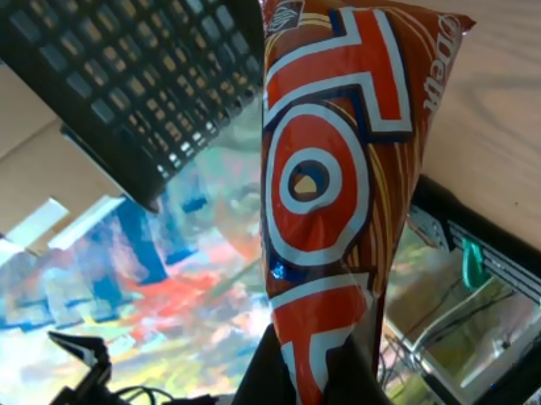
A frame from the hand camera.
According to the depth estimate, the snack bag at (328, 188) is 7.3cm from the camera.
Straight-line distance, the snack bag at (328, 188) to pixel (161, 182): 50.9cm.
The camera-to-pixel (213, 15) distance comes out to 50.6cm.
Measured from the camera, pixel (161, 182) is 55.9cm away.
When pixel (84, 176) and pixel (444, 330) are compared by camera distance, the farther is pixel (444, 330).
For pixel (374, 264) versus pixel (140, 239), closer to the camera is pixel (374, 264).
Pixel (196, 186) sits 108.1cm from the camera.
